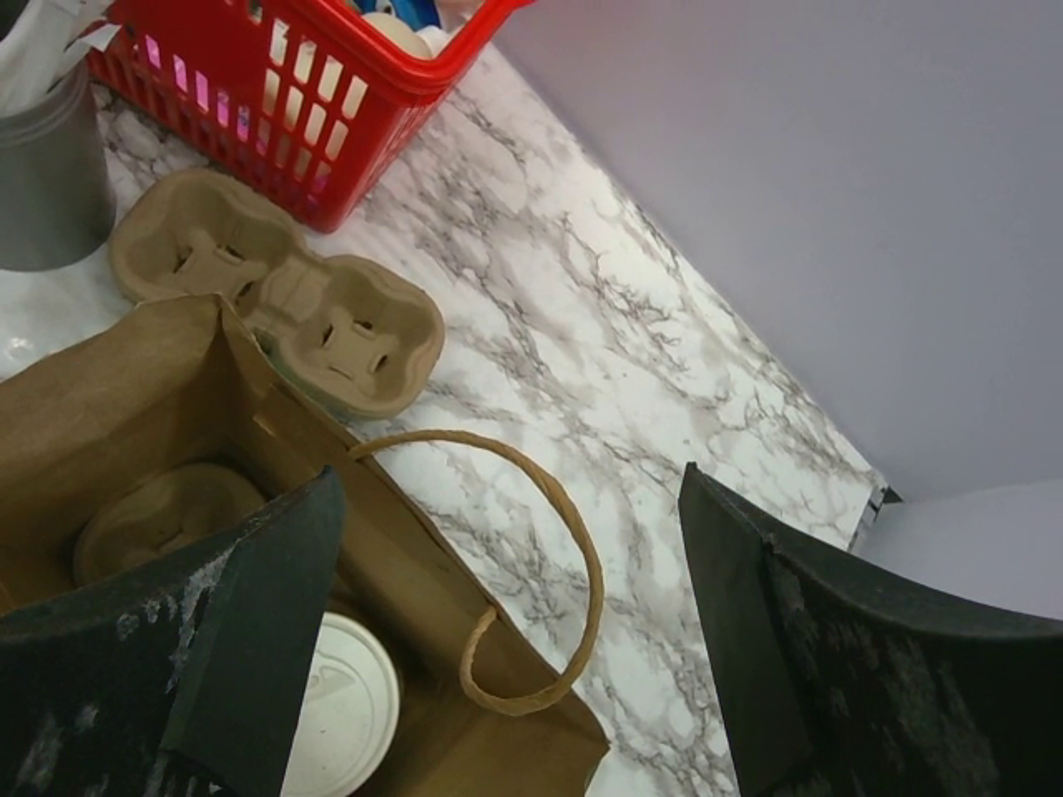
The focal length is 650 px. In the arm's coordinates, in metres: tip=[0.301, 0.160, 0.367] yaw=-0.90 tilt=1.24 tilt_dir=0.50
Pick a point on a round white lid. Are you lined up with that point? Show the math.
Round white lid: pixel (349, 718)
Spot straight below the gripper: (364, 552)
Offset right in the image ~ 0.010 m (measured in the arm's xy plane; from this camera angle, the point appears left of the landing spot)
Offset up in the image ~ -0.072 m
Image right, in the arm's axes = (cos(yaw), sin(yaw)) = (cos(-0.90), sin(-0.90)) = (0.622, -0.783)
Image up, in the arm's axes = (-sin(yaw), cos(yaw)) = (0.783, 0.622)
Move = offset right * image right + offset up * image up = 0.010 * (0.622, -0.783) + (-0.072) * (0.783, 0.622) = (-0.050, -0.053) m
Target = tip + move = (0.301, 0.160) + (-0.050, -0.053) = (0.251, 0.107) m
Length of the move = sqrt((-0.050)**2 + (-0.053)**2) = 0.073 m
Lined up (within 0.02 m)? 0.073 >= 0.02, so no
